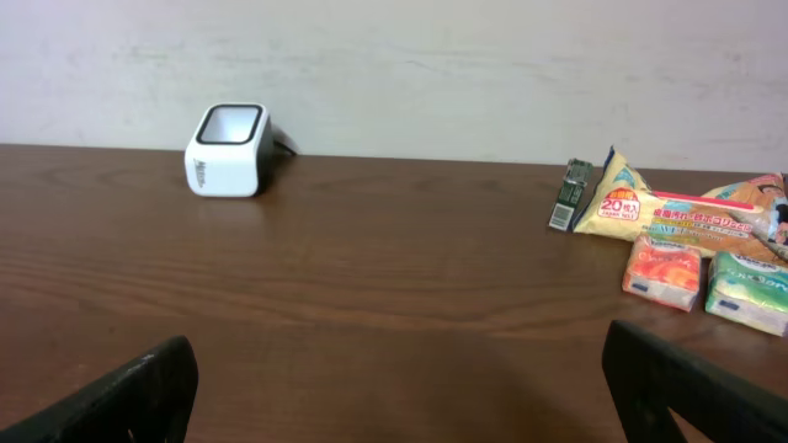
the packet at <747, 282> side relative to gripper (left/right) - right
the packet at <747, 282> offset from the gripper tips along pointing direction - 21.0 cm
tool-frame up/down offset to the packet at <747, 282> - 11.4 cm down
